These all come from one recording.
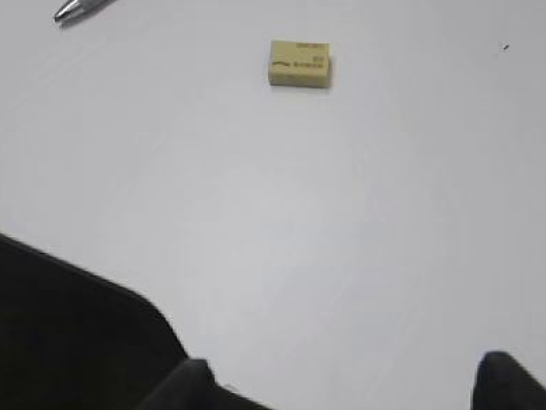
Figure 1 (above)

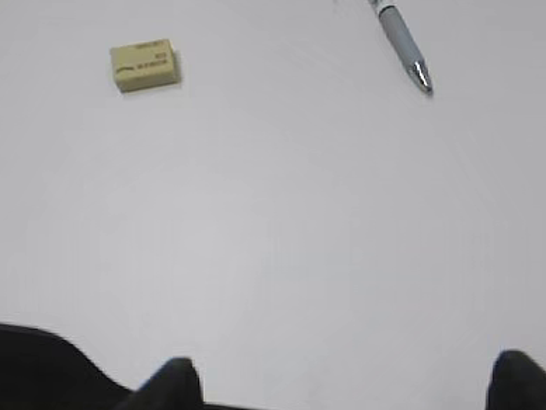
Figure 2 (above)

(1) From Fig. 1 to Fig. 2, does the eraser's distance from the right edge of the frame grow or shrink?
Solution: grow
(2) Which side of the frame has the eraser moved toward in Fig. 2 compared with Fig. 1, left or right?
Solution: left
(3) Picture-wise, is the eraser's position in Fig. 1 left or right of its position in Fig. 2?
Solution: right
